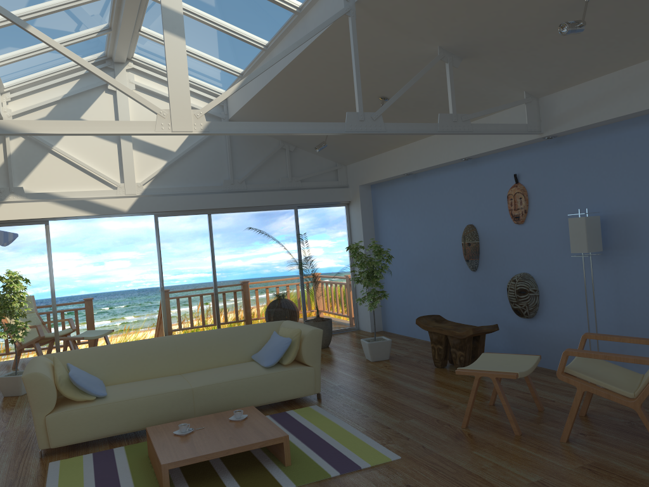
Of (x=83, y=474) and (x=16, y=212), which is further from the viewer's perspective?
(x=16, y=212)

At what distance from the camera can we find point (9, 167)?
269 inches

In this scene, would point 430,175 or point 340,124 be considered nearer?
point 340,124

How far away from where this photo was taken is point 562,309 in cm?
528

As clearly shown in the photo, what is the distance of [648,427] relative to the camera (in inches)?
132

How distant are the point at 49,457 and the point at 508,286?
434 cm

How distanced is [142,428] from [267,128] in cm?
253

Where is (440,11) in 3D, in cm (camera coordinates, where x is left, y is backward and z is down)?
(-86, -417, -172)

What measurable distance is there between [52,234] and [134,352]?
9.13 metres

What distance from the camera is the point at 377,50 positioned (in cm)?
498

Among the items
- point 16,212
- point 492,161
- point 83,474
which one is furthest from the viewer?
point 16,212

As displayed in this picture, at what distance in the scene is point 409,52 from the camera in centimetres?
487

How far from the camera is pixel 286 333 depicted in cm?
519

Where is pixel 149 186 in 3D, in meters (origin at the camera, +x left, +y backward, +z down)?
(2.35, -7.55, -0.76)

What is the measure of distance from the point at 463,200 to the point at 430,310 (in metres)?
1.60

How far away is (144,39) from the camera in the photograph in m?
6.81

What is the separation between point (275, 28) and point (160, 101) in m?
2.60

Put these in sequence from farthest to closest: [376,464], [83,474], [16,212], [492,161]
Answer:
[16,212] → [492,161] → [83,474] → [376,464]

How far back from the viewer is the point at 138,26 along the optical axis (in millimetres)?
6395

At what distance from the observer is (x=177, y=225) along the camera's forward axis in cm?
765

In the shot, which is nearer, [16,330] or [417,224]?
[16,330]

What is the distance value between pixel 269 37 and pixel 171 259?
3.27m

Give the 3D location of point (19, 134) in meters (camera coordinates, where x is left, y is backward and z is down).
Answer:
(1.84, -3.39, -0.66)
